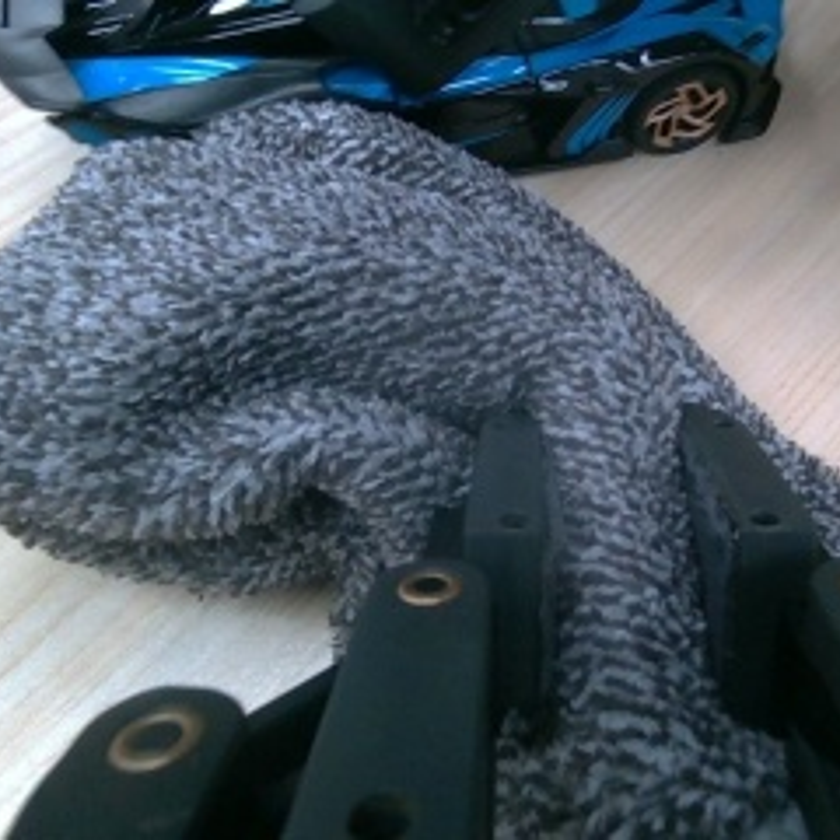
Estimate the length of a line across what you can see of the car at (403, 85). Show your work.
Physical size ≈ 13.8 cm
Edge pixels: (5, 85), (778, 85)
Apparent size = 778 - 5 = 773 px
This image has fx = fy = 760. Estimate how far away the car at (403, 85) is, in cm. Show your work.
Distance from the camera = focal length * physical size / apparent size = 760 * 13.8 / 773 = 13.6 cm
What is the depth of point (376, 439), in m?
0.083
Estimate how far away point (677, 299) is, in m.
0.148
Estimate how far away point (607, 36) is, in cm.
14.1
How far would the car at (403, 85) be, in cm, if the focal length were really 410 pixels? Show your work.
Distance from the camera = focal length * physical size / apparent size = 410 * 13.8 / 773 = 7.3 cm
